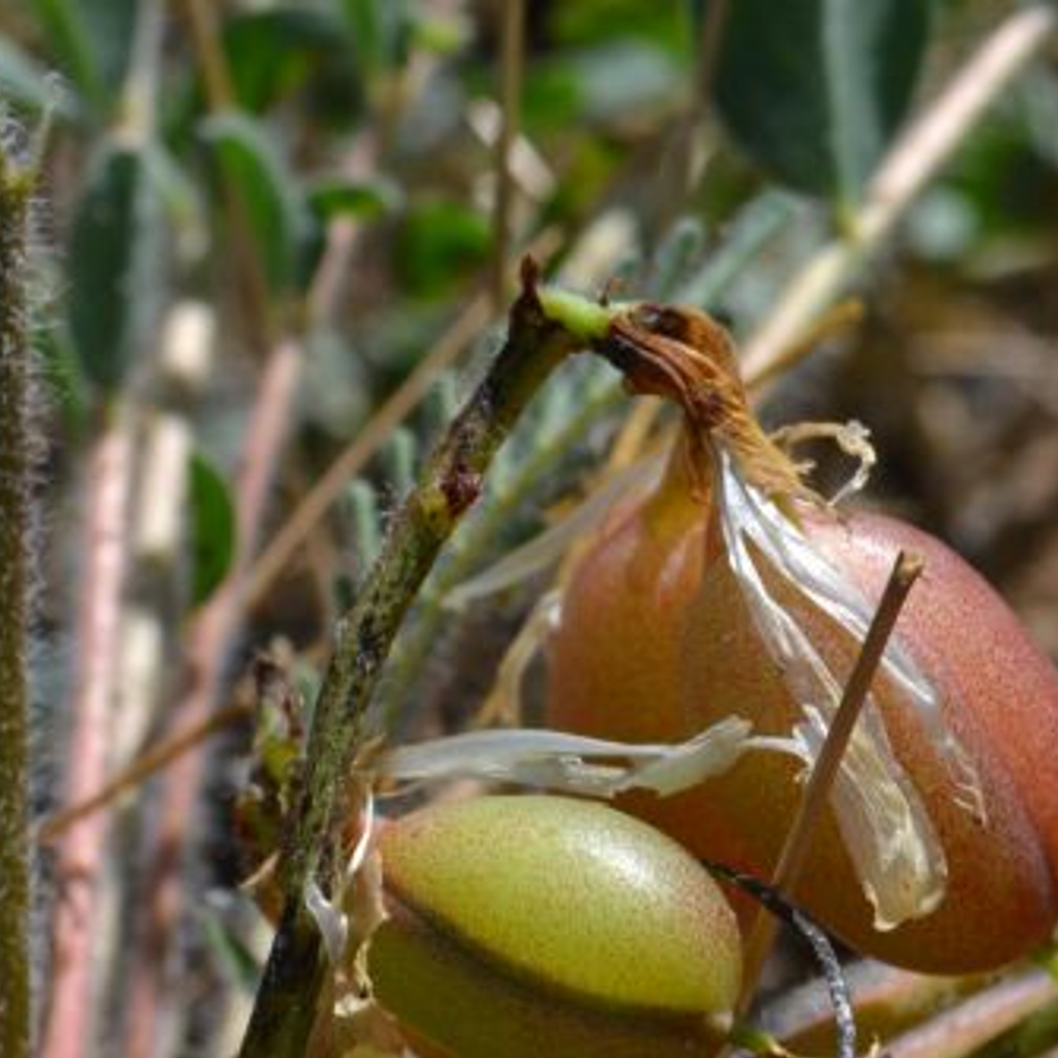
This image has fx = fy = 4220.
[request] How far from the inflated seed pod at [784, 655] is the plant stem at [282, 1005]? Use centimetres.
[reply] around 2.8 centimetres
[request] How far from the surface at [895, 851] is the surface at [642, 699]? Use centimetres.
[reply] around 1.4 centimetres
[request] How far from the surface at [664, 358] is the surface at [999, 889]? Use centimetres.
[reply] around 2.8 centimetres
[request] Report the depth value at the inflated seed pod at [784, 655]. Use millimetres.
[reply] around 183 millimetres
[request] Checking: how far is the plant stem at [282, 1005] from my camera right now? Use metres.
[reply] around 0.173 metres
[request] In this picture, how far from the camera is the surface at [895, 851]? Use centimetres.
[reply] around 18.3 centimetres
